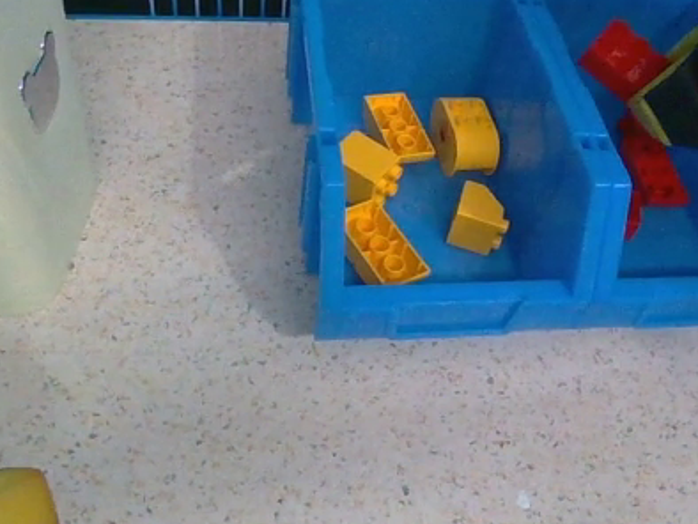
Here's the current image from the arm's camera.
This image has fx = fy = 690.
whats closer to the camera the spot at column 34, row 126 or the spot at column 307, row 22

Of the spot at column 34, row 126 and the spot at column 307, row 22, the camera is closer to the spot at column 34, row 126.

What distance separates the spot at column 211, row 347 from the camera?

The camera depth at the spot at column 211, row 347 is 394 mm.

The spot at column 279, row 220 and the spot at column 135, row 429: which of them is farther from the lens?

Of the spot at column 279, row 220 and the spot at column 135, row 429, the more distant from the viewpoint is the spot at column 279, row 220.

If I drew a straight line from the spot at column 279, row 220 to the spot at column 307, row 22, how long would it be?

A string stretched from the spot at column 279, row 220 to the spot at column 307, row 22 would measure 126 mm.

